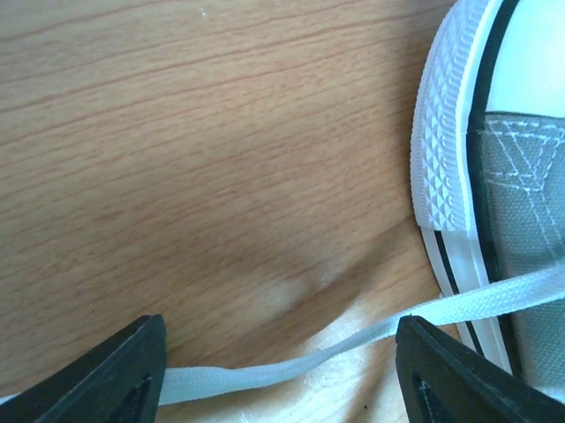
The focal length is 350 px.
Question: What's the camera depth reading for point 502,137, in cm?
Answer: 9.9 cm.

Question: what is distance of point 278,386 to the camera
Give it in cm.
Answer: 10.9 cm.

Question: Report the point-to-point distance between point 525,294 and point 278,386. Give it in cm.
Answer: 7.8 cm.

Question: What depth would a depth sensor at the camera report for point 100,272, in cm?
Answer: 9.5 cm.

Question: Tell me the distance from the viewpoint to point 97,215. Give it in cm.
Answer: 9.5 cm.

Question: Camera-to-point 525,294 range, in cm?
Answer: 9.6 cm.

